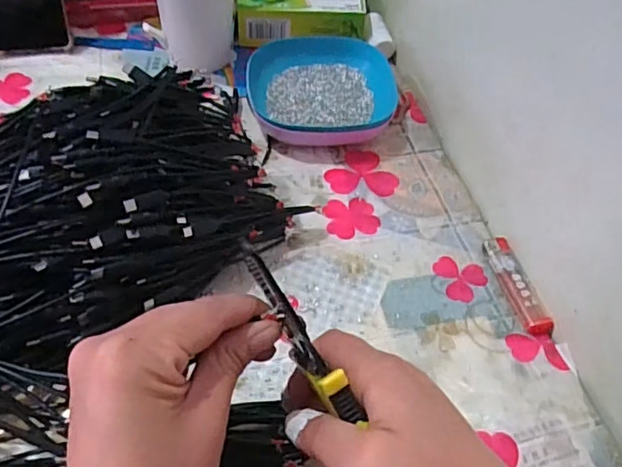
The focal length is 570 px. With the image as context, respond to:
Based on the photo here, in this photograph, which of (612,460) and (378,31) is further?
(378,31)

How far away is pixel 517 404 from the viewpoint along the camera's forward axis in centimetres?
38.8

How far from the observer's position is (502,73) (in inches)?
17.76

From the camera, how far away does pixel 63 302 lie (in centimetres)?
35.4

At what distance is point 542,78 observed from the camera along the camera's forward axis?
0.402 metres

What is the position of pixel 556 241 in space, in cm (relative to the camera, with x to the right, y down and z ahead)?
(17.5, 0.6, 40.7)

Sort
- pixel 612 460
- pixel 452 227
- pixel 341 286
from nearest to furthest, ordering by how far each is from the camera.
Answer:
pixel 612 460 → pixel 341 286 → pixel 452 227

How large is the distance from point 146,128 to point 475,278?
277mm

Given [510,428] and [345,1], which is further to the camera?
[345,1]

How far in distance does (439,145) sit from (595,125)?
204mm

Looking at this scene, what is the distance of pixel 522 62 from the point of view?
0.426 metres

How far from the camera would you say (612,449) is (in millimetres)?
371

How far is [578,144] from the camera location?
0.372 m

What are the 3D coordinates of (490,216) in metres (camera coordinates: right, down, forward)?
(0.154, -0.015, 0.492)

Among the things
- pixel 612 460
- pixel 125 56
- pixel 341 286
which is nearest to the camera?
pixel 612 460

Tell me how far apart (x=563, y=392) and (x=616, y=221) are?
12.6cm

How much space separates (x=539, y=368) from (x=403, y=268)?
0.122 meters

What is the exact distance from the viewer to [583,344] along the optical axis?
0.395 meters

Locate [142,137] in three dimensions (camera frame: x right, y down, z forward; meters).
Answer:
(-0.116, -0.066, 0.393)

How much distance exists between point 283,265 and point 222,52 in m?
0.269

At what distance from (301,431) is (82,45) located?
19.52 inches

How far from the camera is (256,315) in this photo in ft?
0.873

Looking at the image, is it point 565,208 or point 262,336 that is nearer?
point 262,336
